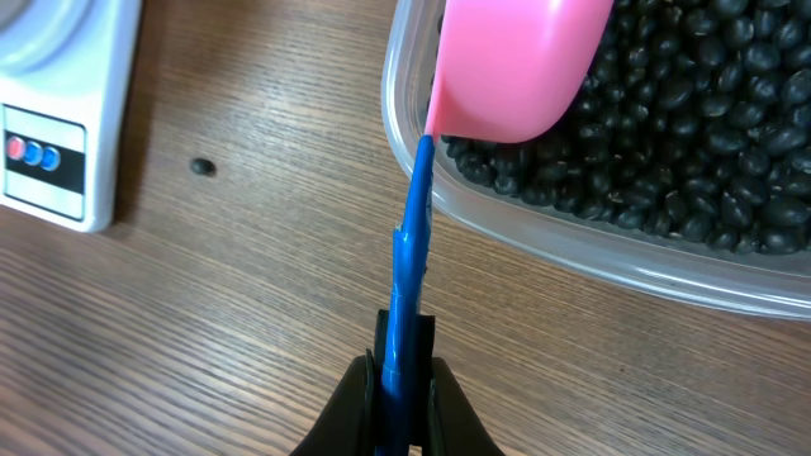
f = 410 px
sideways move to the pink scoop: 0.03 meters to the right.
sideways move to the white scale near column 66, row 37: 0.18 meters to the left.
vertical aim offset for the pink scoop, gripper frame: 0.07 meters up.
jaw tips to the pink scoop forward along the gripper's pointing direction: 0.05 meters.
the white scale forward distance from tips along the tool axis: 0.16 meters.
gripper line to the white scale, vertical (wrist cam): 0.07 meters up.
